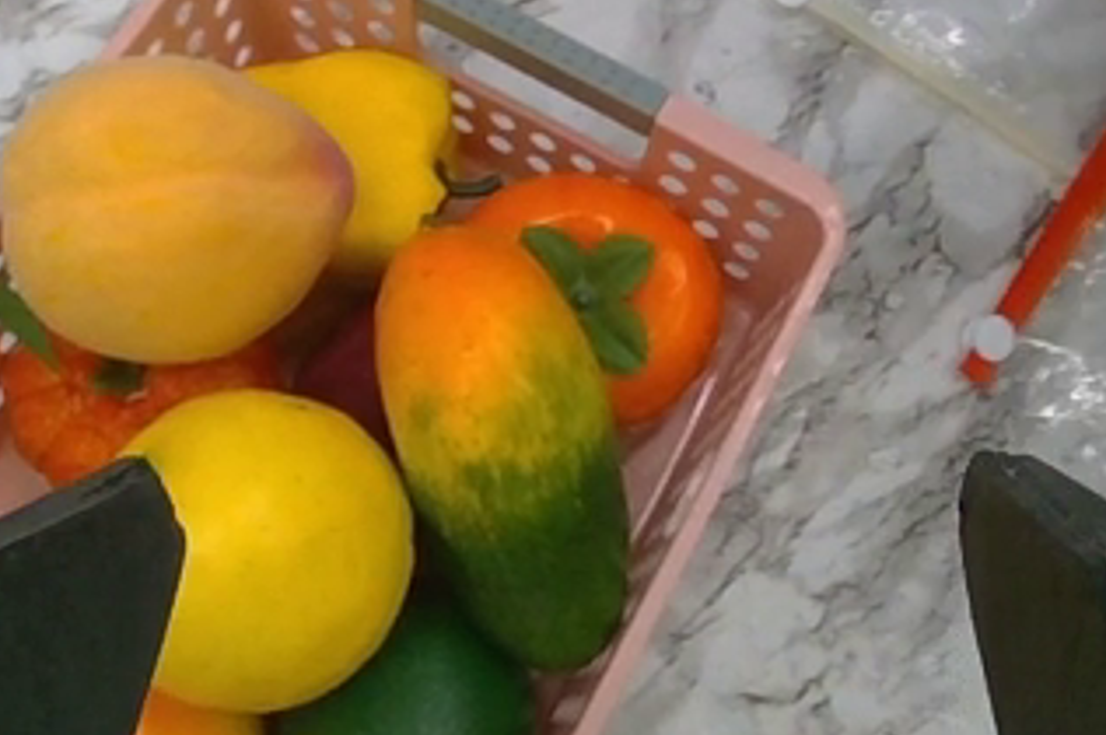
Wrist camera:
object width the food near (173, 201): 7.8 centimetres.
